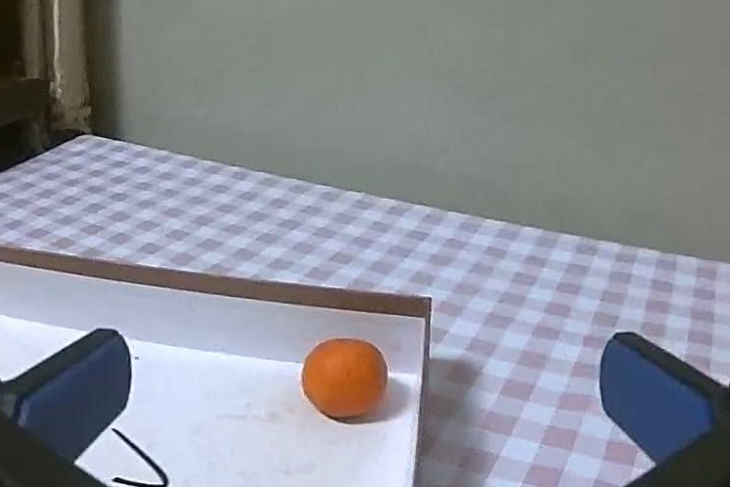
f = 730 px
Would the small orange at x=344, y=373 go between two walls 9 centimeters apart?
yes
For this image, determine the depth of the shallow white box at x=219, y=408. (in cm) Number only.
32.4
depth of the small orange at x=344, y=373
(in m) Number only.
0.314
